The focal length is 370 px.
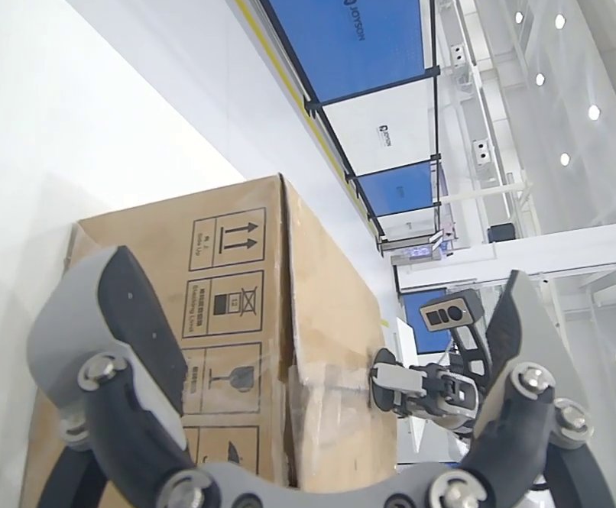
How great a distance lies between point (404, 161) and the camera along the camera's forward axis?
4.075 meters

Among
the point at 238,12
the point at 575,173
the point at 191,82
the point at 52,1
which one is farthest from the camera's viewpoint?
the point at 575,173

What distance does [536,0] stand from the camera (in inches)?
305.49

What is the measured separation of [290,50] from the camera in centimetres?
260.8

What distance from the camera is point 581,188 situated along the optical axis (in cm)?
738.1

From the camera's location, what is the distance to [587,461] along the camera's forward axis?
0.071 meters

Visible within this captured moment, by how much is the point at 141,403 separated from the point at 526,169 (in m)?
9.534

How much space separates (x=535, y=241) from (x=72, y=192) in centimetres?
773.1

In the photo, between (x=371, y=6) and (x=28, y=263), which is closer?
(x=28, y=263)

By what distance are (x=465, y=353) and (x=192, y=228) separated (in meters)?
0.344

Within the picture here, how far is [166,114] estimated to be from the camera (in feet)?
1.255

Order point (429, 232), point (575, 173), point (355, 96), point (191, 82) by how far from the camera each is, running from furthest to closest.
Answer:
1. point (575, 173)
2. point (429, 232)
3. point (355, 96)
4. point (191, 82)

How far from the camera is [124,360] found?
7.4 centimetres

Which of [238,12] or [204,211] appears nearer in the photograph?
[204,211]

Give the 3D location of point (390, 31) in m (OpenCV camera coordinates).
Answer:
(0.566, -1.544, 2.475)

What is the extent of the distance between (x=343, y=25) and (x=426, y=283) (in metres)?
5.644

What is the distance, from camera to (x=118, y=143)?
1.031ft

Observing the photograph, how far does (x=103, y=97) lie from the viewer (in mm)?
304

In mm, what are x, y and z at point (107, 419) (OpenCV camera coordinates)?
(-37, 30, 67)

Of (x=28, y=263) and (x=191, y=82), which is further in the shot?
(x=191, y=82)

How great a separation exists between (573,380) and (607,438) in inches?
379.62

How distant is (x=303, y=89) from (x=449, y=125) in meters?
5.628

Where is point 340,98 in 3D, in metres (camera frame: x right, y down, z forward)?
(0.279, -1.331, 3.095)
